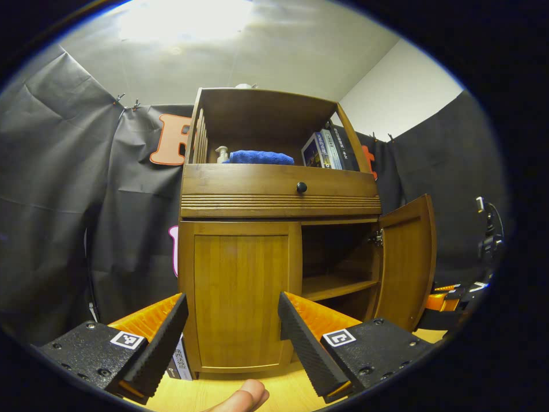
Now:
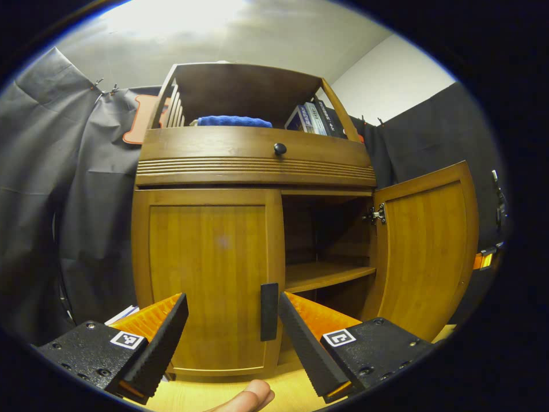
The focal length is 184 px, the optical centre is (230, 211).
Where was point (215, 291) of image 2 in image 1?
[246, 302]
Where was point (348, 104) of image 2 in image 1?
[361, 118]
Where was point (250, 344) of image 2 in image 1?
[270, 344]
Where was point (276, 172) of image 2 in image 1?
[298, 207]
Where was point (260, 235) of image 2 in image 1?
[283, 259]
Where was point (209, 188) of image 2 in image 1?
[243, 221]
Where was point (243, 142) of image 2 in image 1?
[270, 180]
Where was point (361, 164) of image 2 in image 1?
[369, 194]
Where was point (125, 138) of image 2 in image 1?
[152, 158]
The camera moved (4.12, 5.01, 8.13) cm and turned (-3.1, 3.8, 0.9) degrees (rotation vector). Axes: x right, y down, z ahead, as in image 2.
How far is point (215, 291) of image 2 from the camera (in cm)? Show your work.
Same point in image 1: (246, 302)
Lens distortion: too large to triangulate
Estimated depth ≈ 29.5 cm
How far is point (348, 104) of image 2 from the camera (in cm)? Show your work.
Same point in image 1: (361, 118)
Lens distortion: too large to triangulate
Estimated depth ≈ 122.6 cm
